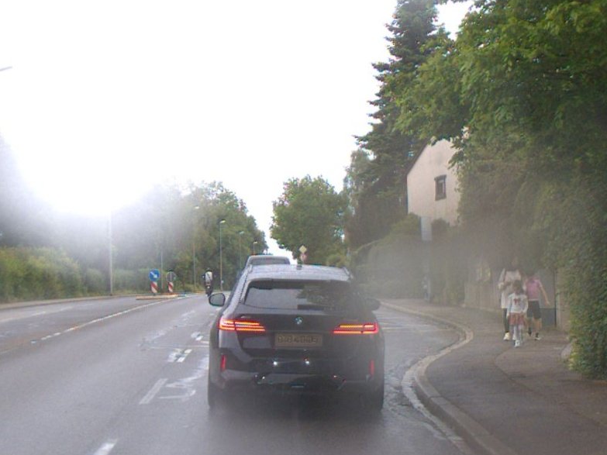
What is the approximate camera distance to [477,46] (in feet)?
53.2

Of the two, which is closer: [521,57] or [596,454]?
[596,454]

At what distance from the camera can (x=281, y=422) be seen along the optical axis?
1217 cm

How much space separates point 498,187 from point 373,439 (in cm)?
1887

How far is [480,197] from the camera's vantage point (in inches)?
1287

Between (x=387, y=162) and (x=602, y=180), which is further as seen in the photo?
(x=387, y=162)

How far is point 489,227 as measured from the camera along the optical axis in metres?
33.3

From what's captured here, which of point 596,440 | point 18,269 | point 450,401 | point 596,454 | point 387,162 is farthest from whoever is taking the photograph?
point 387,162

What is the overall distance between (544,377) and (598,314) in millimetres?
1289

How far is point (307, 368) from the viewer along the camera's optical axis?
12.2 meters

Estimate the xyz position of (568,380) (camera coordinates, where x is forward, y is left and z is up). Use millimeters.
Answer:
(15019, -3181, -1755)

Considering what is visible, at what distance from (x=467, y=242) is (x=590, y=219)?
99.0 feet

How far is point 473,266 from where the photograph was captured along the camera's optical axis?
4220 cm

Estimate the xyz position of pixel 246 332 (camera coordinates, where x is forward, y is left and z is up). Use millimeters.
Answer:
(12245, 562, -986)

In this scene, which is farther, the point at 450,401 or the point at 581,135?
the point at 581,135

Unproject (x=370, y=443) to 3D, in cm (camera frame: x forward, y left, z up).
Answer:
(1207, -66, -199)

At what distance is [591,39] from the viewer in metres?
14.8

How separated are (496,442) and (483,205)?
23583 millimetres

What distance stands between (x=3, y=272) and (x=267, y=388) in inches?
1992

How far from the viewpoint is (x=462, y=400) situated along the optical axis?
13.7 meters

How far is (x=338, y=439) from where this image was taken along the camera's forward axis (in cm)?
1216

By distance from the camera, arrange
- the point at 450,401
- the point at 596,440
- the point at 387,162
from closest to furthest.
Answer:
the point at 596,440, the point at 450,401, the point at 387,162

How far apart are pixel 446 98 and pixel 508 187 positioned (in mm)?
15449
